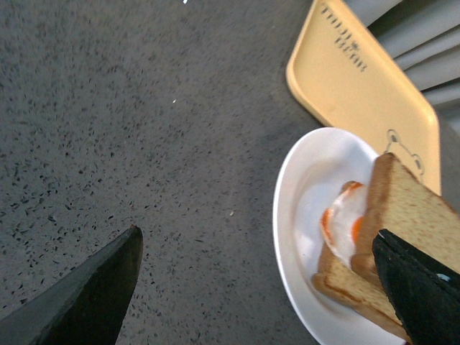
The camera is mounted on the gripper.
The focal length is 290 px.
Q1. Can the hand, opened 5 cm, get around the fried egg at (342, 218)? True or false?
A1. True.

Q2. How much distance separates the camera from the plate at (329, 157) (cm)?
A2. It's roughly 27.0 cm from the lens.

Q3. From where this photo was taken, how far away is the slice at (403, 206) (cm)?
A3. The depth is 23.6 cm.

